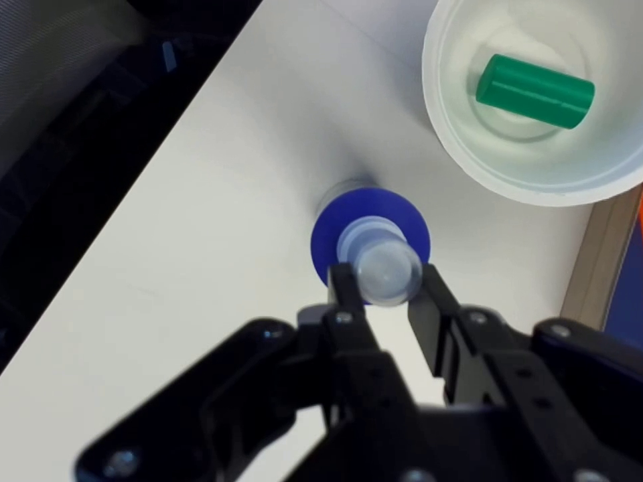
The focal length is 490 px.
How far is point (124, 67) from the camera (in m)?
1.066
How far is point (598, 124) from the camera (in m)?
0.318
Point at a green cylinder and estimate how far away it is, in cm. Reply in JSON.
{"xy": [526, 89], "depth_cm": 29.9}
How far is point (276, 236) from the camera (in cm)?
35.2
